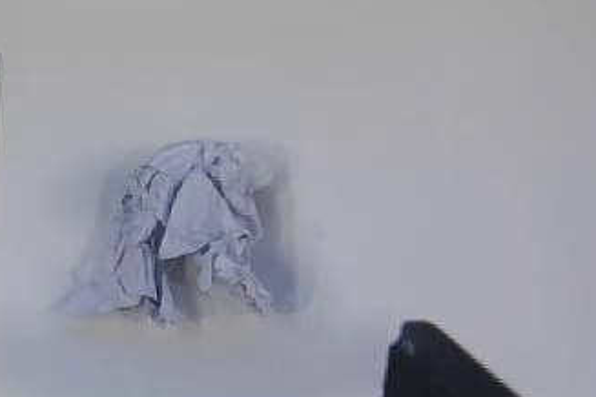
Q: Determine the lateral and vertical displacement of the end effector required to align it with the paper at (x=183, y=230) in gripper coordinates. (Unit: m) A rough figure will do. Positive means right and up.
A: (0.01, -0.11)
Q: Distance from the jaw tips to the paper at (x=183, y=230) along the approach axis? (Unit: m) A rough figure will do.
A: 0.24
